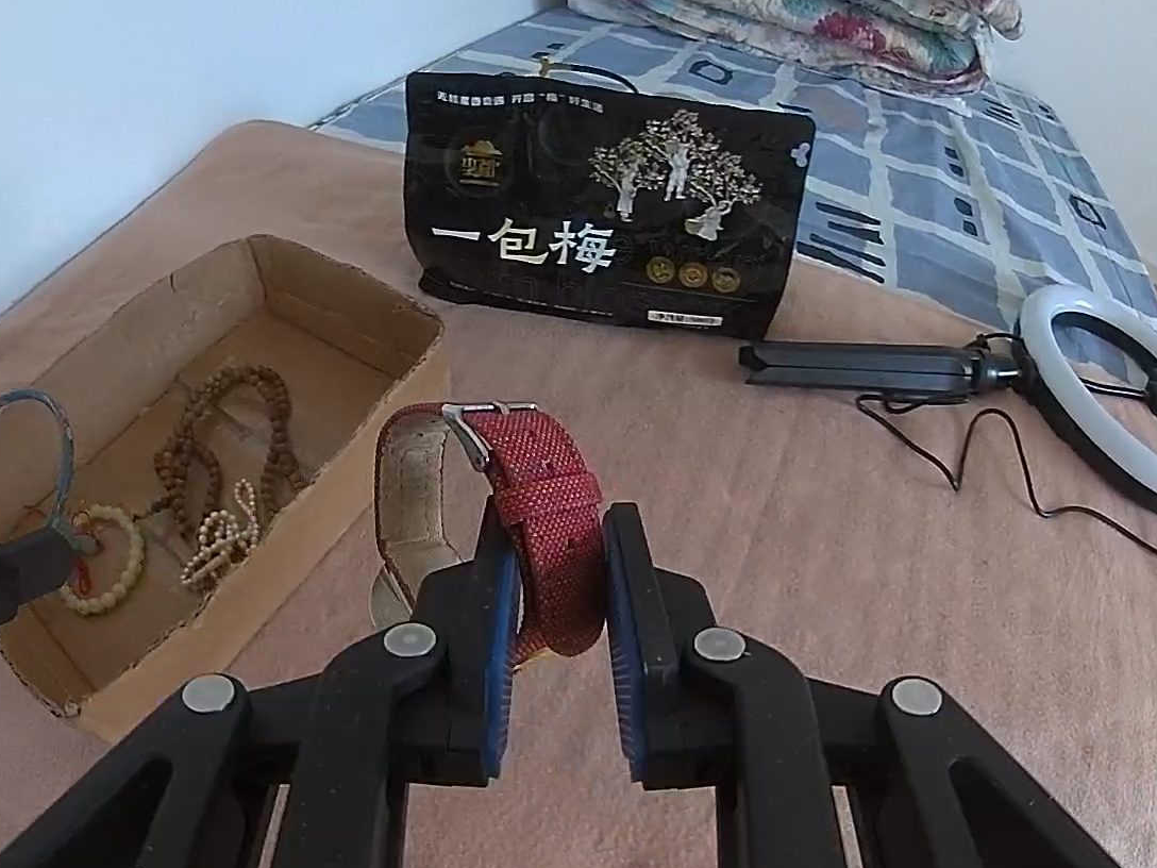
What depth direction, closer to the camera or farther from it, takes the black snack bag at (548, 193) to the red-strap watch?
closer
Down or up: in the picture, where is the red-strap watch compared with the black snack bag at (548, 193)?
down
